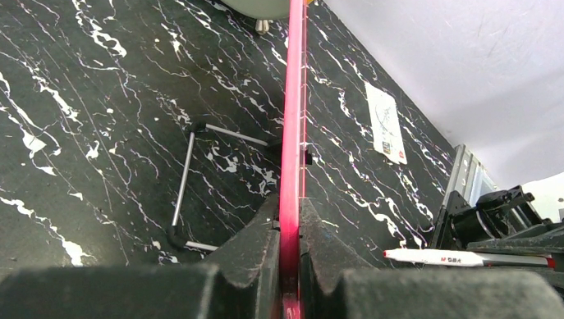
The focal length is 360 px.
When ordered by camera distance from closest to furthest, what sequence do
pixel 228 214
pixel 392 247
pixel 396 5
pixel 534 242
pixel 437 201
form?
pixel 534 242, pixel 228 214, pixel 392 247, pixel 437 201, pixel 396 5

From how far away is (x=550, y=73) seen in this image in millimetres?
685

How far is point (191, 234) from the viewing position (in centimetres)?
36.5

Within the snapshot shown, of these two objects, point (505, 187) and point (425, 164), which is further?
point (505, 187)

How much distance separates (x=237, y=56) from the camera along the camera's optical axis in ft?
1.775

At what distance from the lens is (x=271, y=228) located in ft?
0.339

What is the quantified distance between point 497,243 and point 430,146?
22.34 inches

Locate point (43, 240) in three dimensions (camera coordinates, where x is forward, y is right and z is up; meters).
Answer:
(0.293, -0.194, -0.066)

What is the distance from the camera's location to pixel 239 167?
0.441m

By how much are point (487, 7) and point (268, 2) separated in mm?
456

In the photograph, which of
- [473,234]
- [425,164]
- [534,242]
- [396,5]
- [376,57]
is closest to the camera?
[534,242]

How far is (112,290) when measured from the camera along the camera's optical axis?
32 millimetres

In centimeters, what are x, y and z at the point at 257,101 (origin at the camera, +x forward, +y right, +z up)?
(51.8, -3.5, 8.5)

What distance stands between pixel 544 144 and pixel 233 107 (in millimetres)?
703

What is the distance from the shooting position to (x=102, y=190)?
0.338 metres

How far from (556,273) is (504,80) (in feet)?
2.114

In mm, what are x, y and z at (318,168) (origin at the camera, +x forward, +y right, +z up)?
(524, 55, -13)

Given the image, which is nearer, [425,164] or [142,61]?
[142,61]

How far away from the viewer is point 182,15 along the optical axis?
518 mm

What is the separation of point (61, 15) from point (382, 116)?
1.782 ft

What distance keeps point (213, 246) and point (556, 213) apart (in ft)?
1.649

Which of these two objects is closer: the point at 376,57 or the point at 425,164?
the point at 425,164

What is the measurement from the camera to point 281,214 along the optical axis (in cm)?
11.4
